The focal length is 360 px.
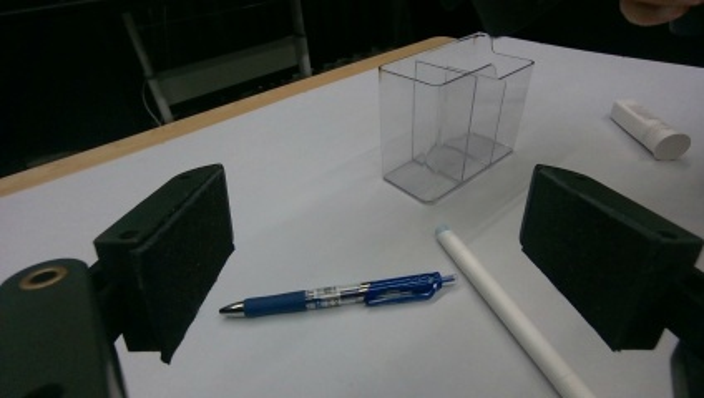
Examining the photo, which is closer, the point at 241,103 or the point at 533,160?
the point at 533,160

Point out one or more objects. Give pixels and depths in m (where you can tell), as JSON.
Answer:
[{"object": "marker", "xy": [507, 312], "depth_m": 0.204}, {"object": "pen", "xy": [341, 296], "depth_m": 0.227}, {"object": "clear plastic container", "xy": [452, 116]}]

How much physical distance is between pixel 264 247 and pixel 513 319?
177 mm

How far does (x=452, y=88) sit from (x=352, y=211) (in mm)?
124

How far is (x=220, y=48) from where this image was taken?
2.095 m

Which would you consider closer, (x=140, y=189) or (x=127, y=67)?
(x=140, y=189)

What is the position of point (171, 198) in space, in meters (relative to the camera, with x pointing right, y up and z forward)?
(-0.040, 0.000, 0.080)

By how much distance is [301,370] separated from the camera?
7.76 inches

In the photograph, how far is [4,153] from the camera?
161.4cm

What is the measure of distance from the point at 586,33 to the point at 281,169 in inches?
28.31

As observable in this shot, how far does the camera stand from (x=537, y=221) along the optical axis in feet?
0.274

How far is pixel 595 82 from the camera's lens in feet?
1.544

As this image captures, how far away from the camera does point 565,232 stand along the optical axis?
75mm

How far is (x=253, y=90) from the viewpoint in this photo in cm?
220.4

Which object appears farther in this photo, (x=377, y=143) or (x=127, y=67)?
(x=127, y=67)

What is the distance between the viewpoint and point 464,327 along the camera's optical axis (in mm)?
210

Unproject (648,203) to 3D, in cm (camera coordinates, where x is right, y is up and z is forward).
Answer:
(23.2, -0.3, 28.0)

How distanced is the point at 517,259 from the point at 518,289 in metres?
0.026
